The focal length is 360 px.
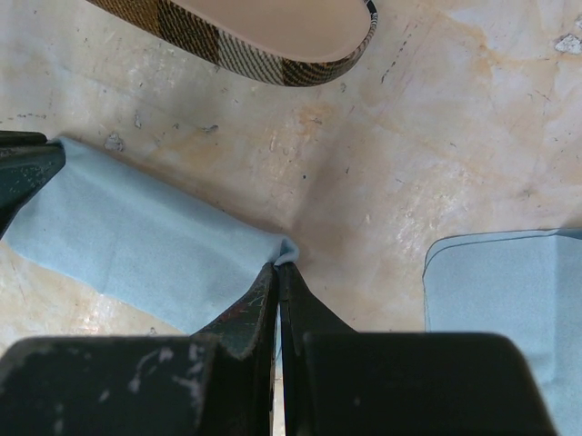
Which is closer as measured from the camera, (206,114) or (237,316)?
(237,316)

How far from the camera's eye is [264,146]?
0.140 meters

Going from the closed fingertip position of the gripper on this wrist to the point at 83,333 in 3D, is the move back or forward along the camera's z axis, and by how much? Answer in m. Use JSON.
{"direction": "forward", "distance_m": 0.031}

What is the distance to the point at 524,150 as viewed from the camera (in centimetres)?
12.6

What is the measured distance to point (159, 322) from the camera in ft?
0.560

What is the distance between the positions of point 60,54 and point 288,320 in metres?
0.141

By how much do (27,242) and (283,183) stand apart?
127 millimetres

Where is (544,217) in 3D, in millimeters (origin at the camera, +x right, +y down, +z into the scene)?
(94, -1, 131)

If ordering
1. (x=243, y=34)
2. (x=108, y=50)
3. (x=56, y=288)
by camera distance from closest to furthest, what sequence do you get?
(x=243, y=34) → (x=108, y=50) → (x=56, y=288)

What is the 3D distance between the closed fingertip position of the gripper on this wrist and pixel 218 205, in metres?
0.038

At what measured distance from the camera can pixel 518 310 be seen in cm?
14.0

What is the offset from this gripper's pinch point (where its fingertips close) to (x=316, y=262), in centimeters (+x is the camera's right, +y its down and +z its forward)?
(1.4, -0.3, 0.1)

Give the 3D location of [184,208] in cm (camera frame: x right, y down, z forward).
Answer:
(-4.5, -0.5, 15.0)

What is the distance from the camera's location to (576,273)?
12.9cm

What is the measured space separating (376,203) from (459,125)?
40 millimetres

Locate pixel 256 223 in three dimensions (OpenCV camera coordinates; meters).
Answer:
(-0.014, 0.001, 0.149)

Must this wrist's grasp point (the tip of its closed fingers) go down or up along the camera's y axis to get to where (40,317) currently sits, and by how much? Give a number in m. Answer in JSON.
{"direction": "down", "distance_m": 0.030}

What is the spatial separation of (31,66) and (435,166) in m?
0.167

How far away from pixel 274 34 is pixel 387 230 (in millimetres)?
86

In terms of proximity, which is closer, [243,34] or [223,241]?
[243,34]

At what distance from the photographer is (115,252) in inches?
6.39

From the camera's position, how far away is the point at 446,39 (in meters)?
0.120

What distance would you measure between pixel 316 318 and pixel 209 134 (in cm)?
8.9

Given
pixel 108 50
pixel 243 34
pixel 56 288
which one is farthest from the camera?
pixel 56 288

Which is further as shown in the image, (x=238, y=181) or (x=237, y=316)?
(x=238, y=181)

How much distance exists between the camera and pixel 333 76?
9.0 centimetres

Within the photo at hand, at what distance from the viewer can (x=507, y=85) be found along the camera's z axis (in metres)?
0.121
